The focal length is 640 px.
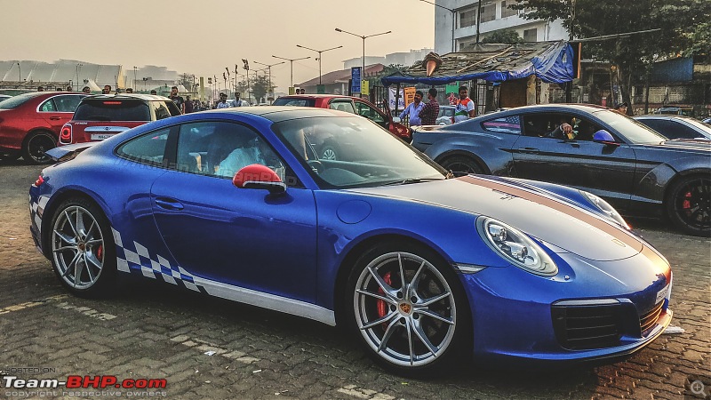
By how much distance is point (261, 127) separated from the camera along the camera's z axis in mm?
4039

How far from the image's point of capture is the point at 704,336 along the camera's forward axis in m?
4.08

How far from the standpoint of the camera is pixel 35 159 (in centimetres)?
1488

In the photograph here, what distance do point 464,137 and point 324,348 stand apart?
572 centimetres

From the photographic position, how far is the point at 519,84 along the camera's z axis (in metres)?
18.0

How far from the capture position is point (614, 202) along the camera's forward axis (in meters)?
7.75

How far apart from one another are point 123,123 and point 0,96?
1549 cm

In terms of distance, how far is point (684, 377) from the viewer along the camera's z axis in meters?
3.42

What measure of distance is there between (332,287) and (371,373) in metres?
0.49

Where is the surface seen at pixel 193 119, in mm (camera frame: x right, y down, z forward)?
(-1100, -545, 4359)

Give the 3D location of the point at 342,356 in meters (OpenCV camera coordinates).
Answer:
(-0.07, 0.88, 3.61)

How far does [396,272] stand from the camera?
3.28 m

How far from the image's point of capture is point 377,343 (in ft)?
11.0

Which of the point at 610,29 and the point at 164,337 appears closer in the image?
the point at 164,337

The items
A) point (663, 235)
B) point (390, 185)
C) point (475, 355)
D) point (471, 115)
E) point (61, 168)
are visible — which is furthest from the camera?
point (471, 115)

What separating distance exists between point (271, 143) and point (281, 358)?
4.21 feet

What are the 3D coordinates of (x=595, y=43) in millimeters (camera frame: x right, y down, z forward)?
(14412, -9439, 38688)

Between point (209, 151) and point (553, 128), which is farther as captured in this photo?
point (553, 128)

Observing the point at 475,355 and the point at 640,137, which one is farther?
the point at 640,137

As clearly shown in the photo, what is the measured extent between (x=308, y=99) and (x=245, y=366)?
1037 centimetres

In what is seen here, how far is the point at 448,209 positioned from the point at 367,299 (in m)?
0.63

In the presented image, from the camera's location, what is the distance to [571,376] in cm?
337

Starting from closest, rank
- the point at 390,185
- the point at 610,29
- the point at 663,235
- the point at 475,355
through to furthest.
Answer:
the point at 475,355
the point at 390,185
the point at 663,235
the point at 610,29
